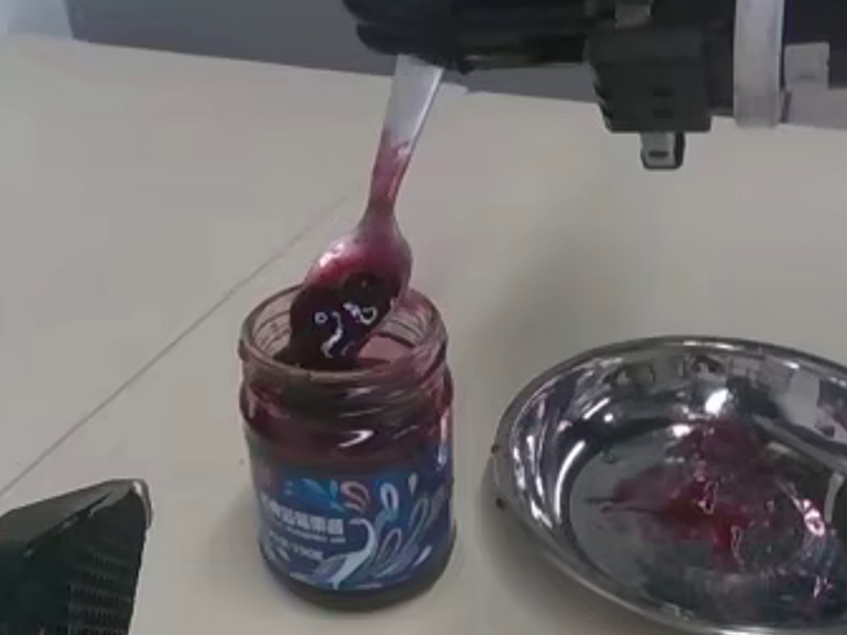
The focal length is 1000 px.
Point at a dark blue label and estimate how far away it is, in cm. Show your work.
Position in the image: (364, 530)
Edge pixels: (260, 528), (449, 513)
Size in the image = √((449 − 260)² + (528 − 513)²) = 190 px
Physical size ≈ 5.1 cm
Distance from the camera = focal length × physical size ÷ size in the image = 1000 × 5.1 ÷ 190 = 26.8 cm
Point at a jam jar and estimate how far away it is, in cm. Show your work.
Position in the image: (346, 442)
Edge pixels: (251, 451), (450, 447)
Size in the image = √((450 − 251)² + (451 − 447)²) = 199 px
Physical size ≈ 5.2 cm
Distance from the camera = focal length × physical size ÷ size in the image = 1000 × 5.2 ÷ 199 = 26.1 cm
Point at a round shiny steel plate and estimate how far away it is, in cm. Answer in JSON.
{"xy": [671, 469], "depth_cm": 32.3}
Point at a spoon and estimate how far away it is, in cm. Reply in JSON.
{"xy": [346, 298], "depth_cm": 25.2}
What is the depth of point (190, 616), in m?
0.282
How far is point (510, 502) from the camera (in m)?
0.284
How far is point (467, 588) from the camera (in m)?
0.288
